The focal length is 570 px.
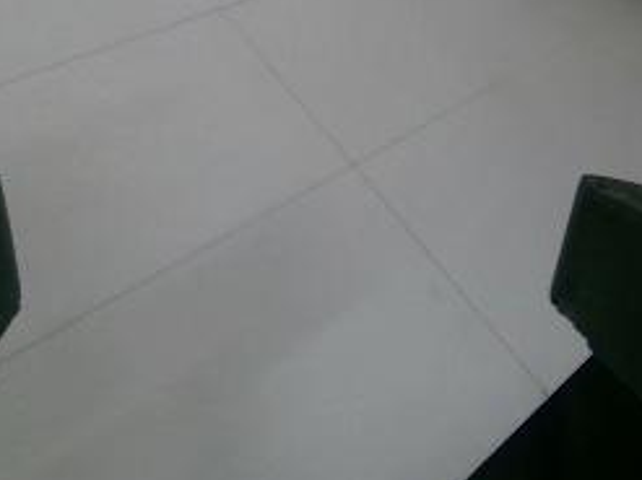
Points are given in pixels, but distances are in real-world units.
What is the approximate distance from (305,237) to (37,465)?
0.111 metres

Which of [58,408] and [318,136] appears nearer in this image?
[58,408]

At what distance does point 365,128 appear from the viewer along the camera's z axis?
23.6 cm

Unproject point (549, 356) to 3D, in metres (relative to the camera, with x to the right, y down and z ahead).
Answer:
(0.081, 0.042, 0.212)

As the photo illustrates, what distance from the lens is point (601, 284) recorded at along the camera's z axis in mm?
87

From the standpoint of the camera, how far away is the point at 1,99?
0.188 metres

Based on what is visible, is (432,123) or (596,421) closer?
(596,421)

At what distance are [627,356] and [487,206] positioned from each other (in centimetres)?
15.9

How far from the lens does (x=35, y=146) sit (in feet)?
0.605

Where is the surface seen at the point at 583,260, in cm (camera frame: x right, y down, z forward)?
(3.9, 0.3, 9.1)

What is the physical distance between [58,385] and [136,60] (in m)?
0.129

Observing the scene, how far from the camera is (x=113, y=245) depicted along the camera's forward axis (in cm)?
17.7

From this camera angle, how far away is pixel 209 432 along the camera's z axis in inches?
6.31

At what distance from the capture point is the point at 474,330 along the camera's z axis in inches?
8.14

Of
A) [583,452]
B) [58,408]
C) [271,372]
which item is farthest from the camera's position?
[583,452]

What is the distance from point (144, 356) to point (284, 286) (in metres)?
0.052

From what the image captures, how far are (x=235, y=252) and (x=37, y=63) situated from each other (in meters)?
0.105

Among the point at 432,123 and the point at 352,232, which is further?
the point at 432,123

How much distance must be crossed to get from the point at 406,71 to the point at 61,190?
158mm

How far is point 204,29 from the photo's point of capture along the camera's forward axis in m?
0.234

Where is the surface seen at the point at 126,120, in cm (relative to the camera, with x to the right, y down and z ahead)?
(-7.2, -4.4, 20.1)

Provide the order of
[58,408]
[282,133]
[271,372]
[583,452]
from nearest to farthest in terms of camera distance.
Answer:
[58,408] < [271,372] < [583,452] < [282,133]

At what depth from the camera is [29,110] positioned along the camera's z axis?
190mm
